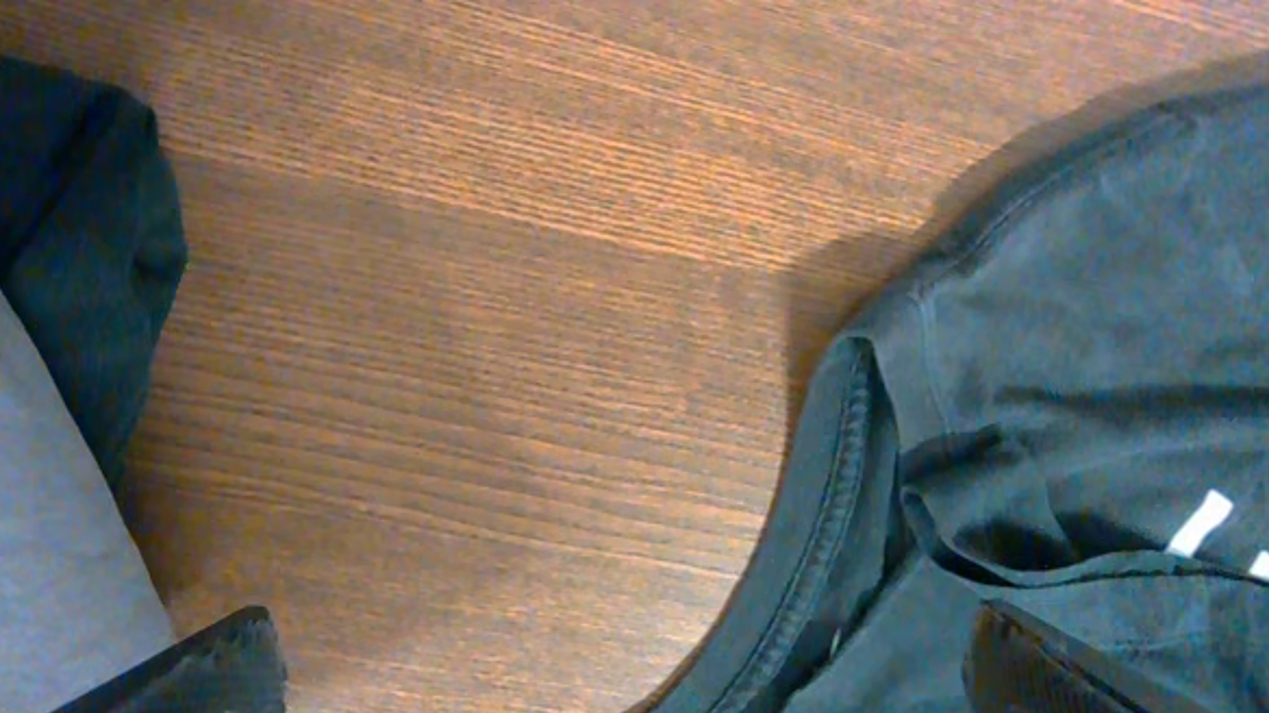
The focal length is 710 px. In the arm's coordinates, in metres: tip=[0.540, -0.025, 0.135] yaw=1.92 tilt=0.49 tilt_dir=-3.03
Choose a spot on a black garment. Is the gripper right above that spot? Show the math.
Black garment: pixel (51, 170)
Going straight down, the gripper lands at: (573, 503)
Gap right in the image ≈ -0.130 m
Gap up in the image ≈ 0.088 m
Image right, in the arm's axes = (cos(yaw), sin(yaw)) = (cos(1.92), sin(1.92)) = (-0.342, 0.940)
Image up, in the arm's axes = (-sin(yaw), cos(yaw)) = (-0.940, -0.342)
Move = gap right × image right + gap up × image up = -0.130 × (-0.342, 0.940) + 0.088 × (-0.940, -0.342) = (-0.038, -0.152) m
New position = tip + move = (0.540, -0.025) + (-0.038, -0.152) = (0.502, -0.177) m
Distance to move = √((-0.038)² + (-0.152)²) = 0.157 m
Lined up (within 0.02 m)? 0.157 ≥ 0.02, so no
